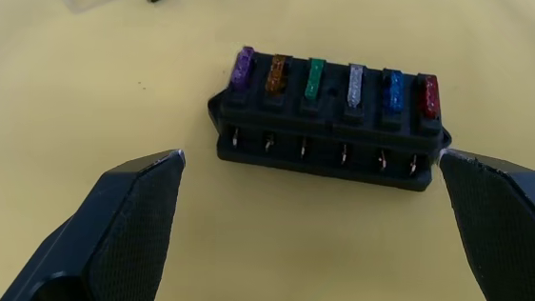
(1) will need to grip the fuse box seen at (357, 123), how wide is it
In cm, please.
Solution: Probably around 4.8 cm.
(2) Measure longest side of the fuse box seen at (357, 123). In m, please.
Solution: It's about 0.111 m long.
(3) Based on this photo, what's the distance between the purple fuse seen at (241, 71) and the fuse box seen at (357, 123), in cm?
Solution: Approximately 5.2 cm.
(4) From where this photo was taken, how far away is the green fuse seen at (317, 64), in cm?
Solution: That's 15.8 cm.
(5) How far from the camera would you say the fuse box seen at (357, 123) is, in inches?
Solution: Around 5.8 in.
